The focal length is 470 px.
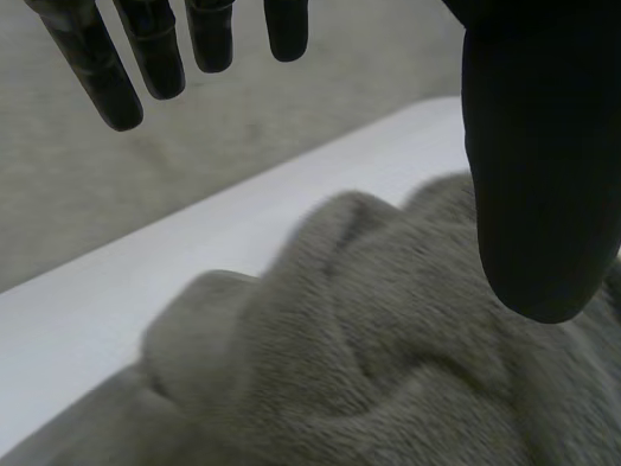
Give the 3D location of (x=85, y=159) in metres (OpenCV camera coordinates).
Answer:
(-0.302, -0.099, 0.614)

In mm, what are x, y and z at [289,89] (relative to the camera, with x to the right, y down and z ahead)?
(-36, -248, 798)

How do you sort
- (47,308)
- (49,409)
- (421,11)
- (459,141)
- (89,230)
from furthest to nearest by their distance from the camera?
1. (421,11)
2. (459,141)
3. (89,230)
4. (47,308)
5. (49,409)

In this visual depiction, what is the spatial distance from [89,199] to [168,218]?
0.374 ft

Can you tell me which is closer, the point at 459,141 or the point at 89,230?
the point at 89,230

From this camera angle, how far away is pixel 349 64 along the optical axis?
86.9 centimetres

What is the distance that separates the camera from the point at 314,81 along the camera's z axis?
32.59 inches

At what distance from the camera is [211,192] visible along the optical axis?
739mm

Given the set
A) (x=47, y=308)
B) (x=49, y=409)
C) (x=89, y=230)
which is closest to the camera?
(x=49, y=409)

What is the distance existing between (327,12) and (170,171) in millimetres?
405

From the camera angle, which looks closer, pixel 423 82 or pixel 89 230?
pixel 89 230

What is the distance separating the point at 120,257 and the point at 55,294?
0.296ft

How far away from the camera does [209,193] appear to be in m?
0.74

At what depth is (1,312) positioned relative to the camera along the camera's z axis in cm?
53.0

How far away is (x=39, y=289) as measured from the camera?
561 mm

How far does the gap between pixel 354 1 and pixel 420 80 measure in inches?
9.42

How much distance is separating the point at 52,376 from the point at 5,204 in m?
0.25

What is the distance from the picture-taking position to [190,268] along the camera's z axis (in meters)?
0.57

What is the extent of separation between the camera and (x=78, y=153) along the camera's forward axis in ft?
1.99

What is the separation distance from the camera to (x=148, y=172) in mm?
670

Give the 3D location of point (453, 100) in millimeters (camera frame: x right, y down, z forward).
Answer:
(299, -279, 975)

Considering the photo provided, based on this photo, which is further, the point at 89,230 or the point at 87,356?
the point at 89,230

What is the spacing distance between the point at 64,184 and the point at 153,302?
22.3 centimetres
